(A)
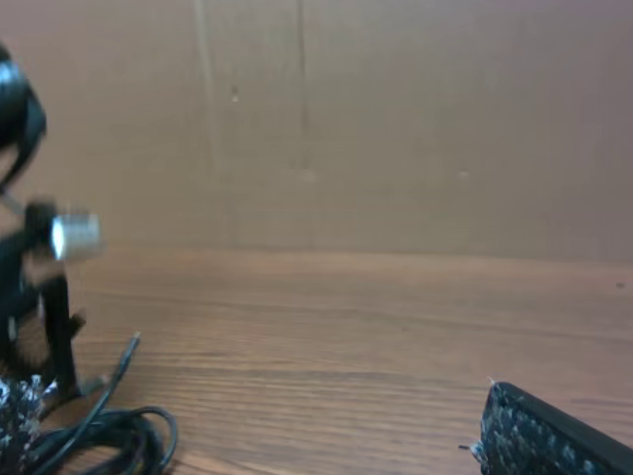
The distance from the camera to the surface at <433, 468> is 31.9 cm.
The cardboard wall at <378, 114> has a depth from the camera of 58.6 cm.
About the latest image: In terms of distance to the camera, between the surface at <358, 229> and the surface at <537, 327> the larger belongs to the surface at <358, 229>.
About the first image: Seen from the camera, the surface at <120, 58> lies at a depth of 62.5 cm.
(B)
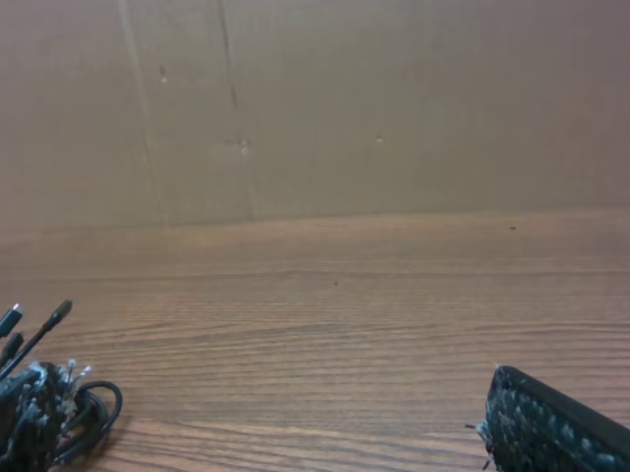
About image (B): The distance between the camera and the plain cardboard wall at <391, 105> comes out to 57.2 cm.
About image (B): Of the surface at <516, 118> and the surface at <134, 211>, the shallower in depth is the surface at <516, 118>.
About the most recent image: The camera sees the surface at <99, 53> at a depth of 56.6 cm.
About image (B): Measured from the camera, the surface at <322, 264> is 51.6 cm away.
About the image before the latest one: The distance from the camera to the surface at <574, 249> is 59.8 cm.
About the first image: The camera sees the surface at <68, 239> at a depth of 31.1 cm.
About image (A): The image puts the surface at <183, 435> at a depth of 35.0 cm.
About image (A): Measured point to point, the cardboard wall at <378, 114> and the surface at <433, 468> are 41.0 cm apart.
